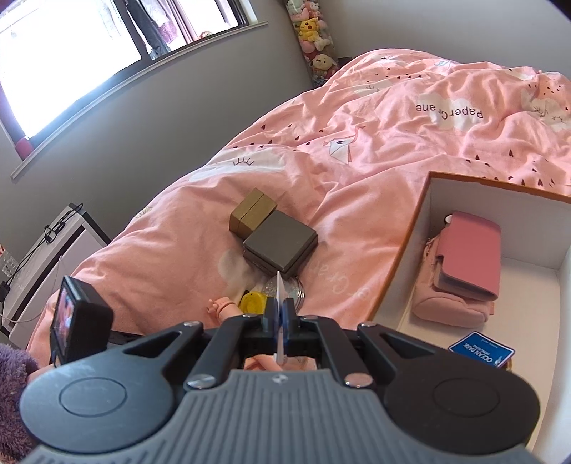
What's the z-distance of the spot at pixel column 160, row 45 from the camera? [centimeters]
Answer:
It's about 155.8 centimeters away.
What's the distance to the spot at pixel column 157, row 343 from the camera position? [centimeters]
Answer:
The spot at pixel column 157, row 343 sits about 7.3 centimeters away.
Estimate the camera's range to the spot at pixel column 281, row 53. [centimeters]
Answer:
Roughly 167.5 centimeters from the viewpoint.
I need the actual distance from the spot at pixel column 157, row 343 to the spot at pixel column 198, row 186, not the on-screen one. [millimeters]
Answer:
Roughly 397 millimeters.
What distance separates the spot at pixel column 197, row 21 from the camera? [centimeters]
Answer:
Roughly 158.5 centimeters.
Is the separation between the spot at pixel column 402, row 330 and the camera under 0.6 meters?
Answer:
Yep.
